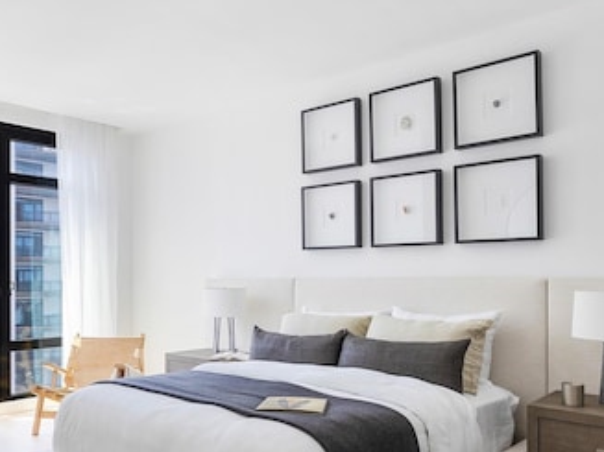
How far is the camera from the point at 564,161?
3.37 meters

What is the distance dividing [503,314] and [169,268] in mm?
3038

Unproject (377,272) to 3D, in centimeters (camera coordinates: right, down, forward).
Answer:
(49, 32, 398)

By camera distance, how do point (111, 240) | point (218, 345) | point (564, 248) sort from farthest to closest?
point (111, 240) → point (218, 345) → point (564, 248)

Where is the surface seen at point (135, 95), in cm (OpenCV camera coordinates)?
(-130, -101, 453)

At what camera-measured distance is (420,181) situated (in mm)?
3807

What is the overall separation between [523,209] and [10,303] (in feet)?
13.2

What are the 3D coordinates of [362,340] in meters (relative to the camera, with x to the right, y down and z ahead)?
(0.33, 0.64, 3.25)

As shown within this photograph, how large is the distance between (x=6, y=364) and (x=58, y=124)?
216 cm

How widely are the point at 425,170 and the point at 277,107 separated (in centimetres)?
133

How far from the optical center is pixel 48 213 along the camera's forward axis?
5.12 meters

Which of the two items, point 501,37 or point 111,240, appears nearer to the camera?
point 501,37

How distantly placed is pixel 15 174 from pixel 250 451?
3.97 metres

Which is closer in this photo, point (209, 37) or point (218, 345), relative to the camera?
point (209, 37)

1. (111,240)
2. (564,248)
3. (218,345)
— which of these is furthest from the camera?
(111,240)

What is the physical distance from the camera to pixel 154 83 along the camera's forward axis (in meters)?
4.30

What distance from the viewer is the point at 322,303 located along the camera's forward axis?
4042mm

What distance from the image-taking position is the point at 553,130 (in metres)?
3.42

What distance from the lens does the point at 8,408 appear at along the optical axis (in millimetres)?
4614

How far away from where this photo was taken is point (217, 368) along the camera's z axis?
3.19m

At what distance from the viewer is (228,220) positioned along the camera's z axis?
485 cm

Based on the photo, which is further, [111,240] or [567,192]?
[111,240]

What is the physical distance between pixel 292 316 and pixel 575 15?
7.43ft
